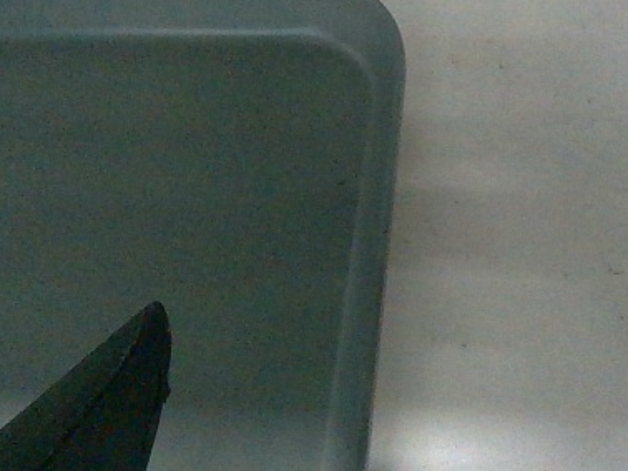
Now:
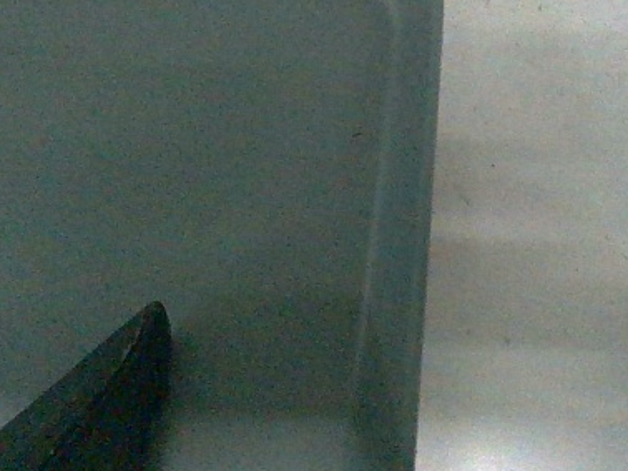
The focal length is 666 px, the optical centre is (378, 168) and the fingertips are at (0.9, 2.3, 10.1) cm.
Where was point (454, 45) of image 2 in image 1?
[426, 101]
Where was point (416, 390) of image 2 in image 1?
[373, 376]
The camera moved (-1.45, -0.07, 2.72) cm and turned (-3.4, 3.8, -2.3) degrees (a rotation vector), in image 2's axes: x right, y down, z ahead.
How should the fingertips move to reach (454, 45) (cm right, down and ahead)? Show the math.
In image 1: (426, 101)
Lens distortion: small
With the camera's turn undone = (426, 101) rotated by (3.4, -3.8, 2.3) degrees = (385, 62)
Shift in x = 385 - 454 = -69 px
Pixels from centre = 385 - 378 = 7 px
Depth = (focal length * move right - pixels from centre * move ahead) / shift = (666 * (-1.45) - 7 * 2.72) / (-69) = (-965.7 - 19.04) / (-69) = -984.74 / (-69) = 14.3 cm
Right of the camera = (x - centre x) * depth / focal length = (454 - 378) * 14.3 / 666 = 1.6 cm
Down from the camera = (y - centre y) * depth / focal length = (45 - 168) * 14.3 / 666 = -2.6 cm
From the fingertips = (right, down, depth) - fingertips = (1.6, -2.6, 14.3) - (0.9, 2.3, 10.1) = (0.7, -4.9, 4.2) cm
Between the fingers? no
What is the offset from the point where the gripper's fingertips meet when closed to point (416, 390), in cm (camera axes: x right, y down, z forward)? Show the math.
In image 1: (373, 376)
Lens distortion: small
With the camera's turn undone = (373, 376) rotated by (3.4, -3.8, 2.3) degrees = (322, 333)
Shift in x = 322 - 416 = -94 px
Pixels from centre = 322 - 378 = -56 px
Depth = (focal length * move right - pixels from centre * move ahead) / shift = (666 * (-1.45) - (-56) * 2.72) / (-94) = (-965.7 - (-152.32)) / (-94) = -813.38 / (-94) = 8.7 cm
Right of the camera = (x - centre x) * depth / focal length = (416 - 378) * 8.7 / 666 = 0.5 cm
Down from the camera = (y - centre y) * depth / focal length = (390 - 168) * 8.7 / 666 = 2.9 cm
From the fingertips = (right, down, depth) - fingertips = (0.5, 2.9, 8.7) - (0.9, 2.3, 10.1) = (-0.4, 0.6, -1.4) cm
Between the fingers? yes
